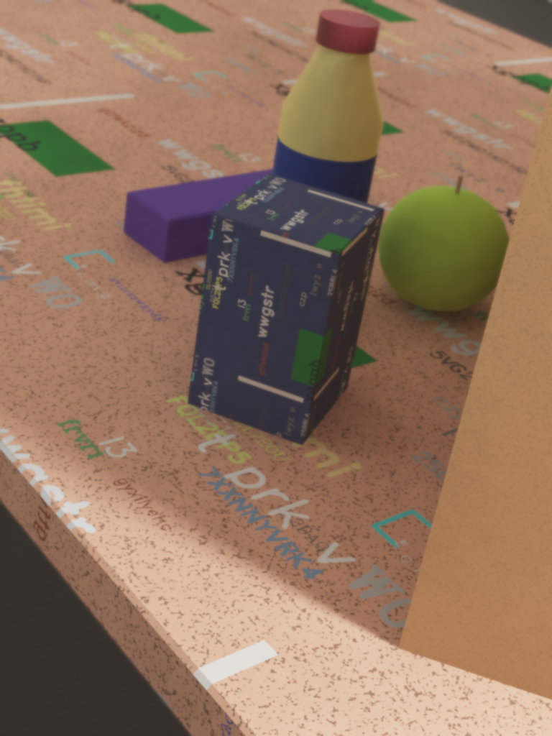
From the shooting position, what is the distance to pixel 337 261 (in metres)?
0.49

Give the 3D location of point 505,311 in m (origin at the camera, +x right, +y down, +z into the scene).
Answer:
(0.070, -0.017, 0.358)

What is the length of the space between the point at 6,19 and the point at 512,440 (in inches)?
31.60

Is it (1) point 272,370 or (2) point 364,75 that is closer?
(1) point 272,370

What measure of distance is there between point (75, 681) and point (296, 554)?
40.55 inches

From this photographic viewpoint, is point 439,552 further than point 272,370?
No

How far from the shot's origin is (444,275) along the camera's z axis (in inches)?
24.91

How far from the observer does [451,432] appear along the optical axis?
563 mm

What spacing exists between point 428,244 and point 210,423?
17.1cm

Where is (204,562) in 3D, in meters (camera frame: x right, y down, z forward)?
(-0.028, 0.075, 0.456)

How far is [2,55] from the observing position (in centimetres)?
95.0

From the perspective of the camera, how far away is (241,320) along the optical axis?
1.698ft

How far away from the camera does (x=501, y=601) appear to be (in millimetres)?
407

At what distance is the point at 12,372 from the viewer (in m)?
0.55

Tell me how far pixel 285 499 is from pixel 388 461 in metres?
0.06

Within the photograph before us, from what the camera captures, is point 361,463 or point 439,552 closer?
point 439,552

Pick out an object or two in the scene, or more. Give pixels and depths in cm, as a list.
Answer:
- box [282, 305]: 50.6 cm

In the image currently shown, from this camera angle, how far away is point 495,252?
0.64 meters
